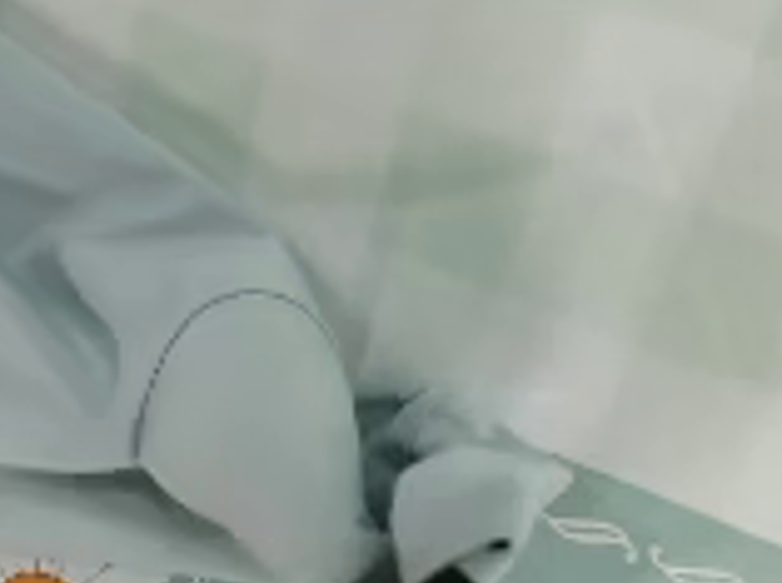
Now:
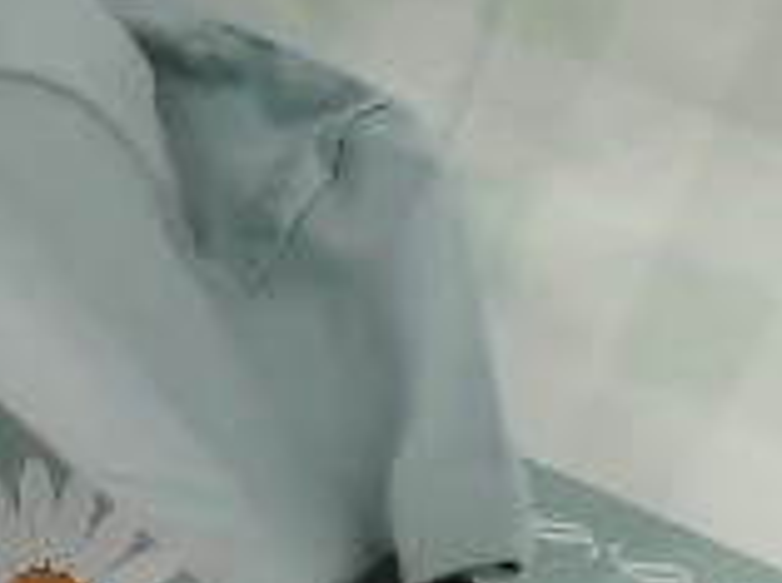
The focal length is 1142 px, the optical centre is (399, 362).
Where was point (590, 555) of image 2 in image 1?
[627, 558]
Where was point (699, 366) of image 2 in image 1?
[750, 346]
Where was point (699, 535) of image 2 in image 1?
[755, 537]
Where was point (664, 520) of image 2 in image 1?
[713, 521]
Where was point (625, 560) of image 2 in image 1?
[667, 564]
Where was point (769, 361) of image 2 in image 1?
out of view
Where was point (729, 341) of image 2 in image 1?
out of view
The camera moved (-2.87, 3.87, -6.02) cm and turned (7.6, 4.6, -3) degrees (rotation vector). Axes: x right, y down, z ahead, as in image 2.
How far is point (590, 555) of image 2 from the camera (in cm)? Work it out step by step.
Match in image 1: (627, 558)
Lens distortion: small
With the camera's turn undone = (627, 558) rotated by (-7.6, -4.6, 3) degrees = (524, 725)
Disparity in y = 725 − 555 = 170 px
Pixels from centre = 725 − 362 = 363 px
Depth = (focal length × move down − pixels from centre × move ahead) / disparity = (1142 × 3.87 − 363 × (-6.02)) / 170 = (4419.54 − (-2185.26)) / 170 = 6604.8 / 170 = 38.9 cm
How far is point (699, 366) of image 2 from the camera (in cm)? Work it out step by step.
Match in image 1: (750, 346)
Lens distortion: small
With the camera's turn undone = (750, 346) rotated by (-7.6, -4.6, 3) degrees = (651, 513)
Disparity in y = 513 − 366 = 147 px
Pixels from centre = 513 − 362 = 151 px
Depth = (focal length × move down − pixels from centre × move ahead) / disparity = (1142 × 3.87 − 151 × (-6.02)) / 147 = (4419.54 − (-909.02)) / 147 = 5328.56 / 147 = 36.2 cm
